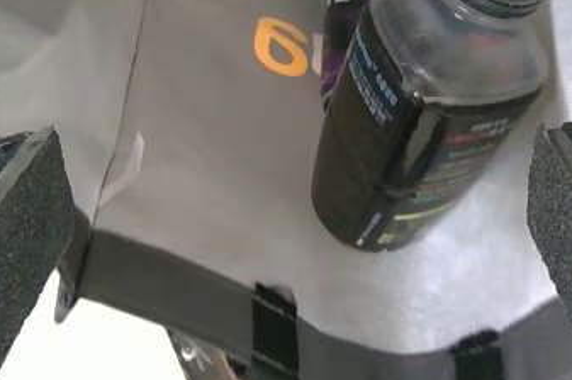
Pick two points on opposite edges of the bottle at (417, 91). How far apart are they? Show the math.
True span ≈ 7.2 cm
Edge pixels: (342, 63), (512, 128)
Apparent span = √((512 - 342)² + (128 - 63)²) = 182 px
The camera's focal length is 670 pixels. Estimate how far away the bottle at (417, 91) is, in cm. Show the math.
Depth = focal length × true span / apparent span = 670 × 7.2 / 182 = 26.5 cm
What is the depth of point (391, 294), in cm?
32.2
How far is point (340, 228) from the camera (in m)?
0.313
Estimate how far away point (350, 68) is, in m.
0.268
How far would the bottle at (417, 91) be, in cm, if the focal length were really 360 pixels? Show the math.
Depth = focal length × true span / apparent span = 360 × 7.2 / 182 = 14.2 cm
